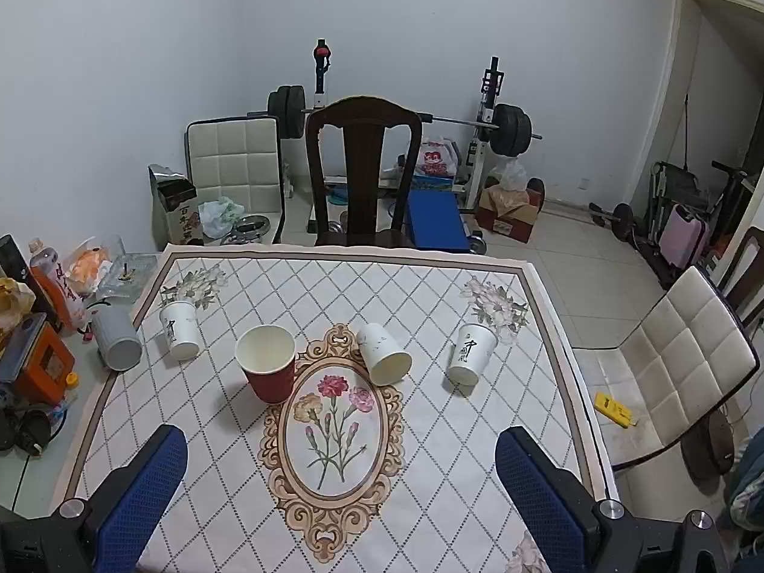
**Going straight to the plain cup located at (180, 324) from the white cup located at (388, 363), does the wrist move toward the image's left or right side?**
left

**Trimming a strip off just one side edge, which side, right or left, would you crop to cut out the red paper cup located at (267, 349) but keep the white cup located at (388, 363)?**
left

